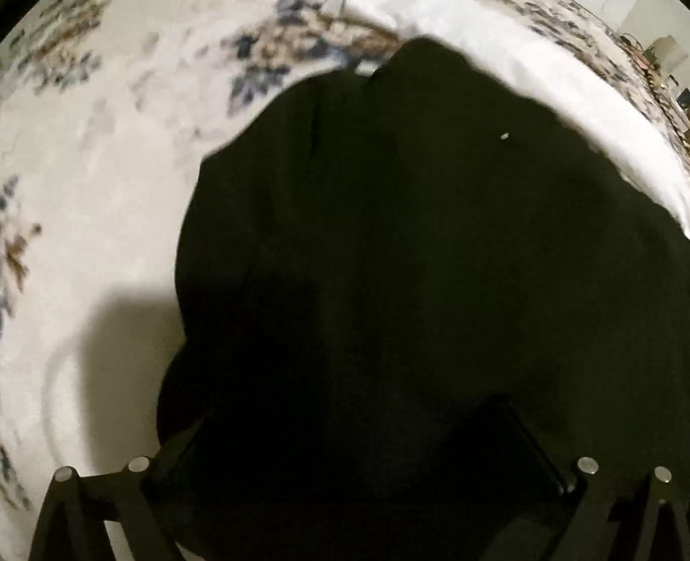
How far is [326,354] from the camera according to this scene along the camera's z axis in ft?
0.35

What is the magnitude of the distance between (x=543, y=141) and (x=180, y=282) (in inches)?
8.00

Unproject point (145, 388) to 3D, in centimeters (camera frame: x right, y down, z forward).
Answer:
(-8.7, 4.4, 10.7)

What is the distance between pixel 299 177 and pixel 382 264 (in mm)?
52

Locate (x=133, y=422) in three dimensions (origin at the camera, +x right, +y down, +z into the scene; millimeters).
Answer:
(-94, 59, 102)

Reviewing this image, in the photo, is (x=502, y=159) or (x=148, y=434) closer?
(x=148, y=434)

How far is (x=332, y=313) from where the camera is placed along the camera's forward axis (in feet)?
0.36

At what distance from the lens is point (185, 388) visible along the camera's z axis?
10.6 centimetres

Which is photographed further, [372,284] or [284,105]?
[284,105]

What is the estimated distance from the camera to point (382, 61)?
0.544 ft

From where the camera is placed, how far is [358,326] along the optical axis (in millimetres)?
108

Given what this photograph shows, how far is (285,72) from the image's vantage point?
0.15 meters

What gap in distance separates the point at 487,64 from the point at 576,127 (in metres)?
0.09

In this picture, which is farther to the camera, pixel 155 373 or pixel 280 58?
pixel 280 58

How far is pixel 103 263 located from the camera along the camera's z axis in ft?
0.38

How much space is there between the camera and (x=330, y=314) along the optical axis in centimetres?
11.0

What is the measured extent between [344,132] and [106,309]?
0.14 meters

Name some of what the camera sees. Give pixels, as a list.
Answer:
- dark garment (434,268)
- floral blanket (78,166)
